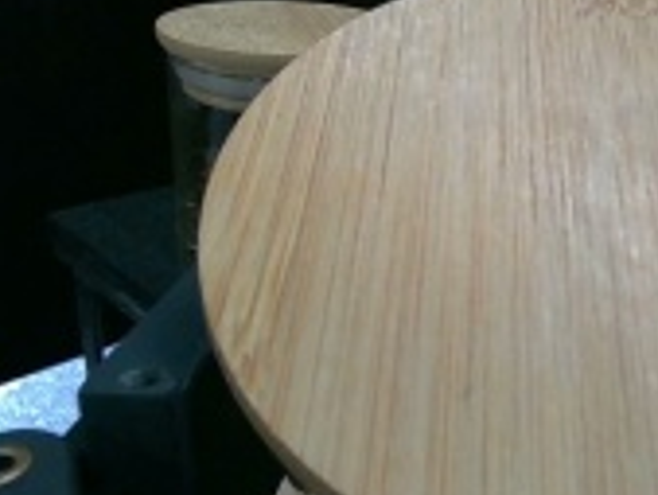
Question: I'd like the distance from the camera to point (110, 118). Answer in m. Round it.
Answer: 1.3m

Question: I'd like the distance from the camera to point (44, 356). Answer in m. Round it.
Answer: 1.4m

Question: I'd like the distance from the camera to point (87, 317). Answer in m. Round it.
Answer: 0.3m

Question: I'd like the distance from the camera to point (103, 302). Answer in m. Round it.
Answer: 0.3m

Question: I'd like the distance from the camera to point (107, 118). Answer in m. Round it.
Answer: 1.3m

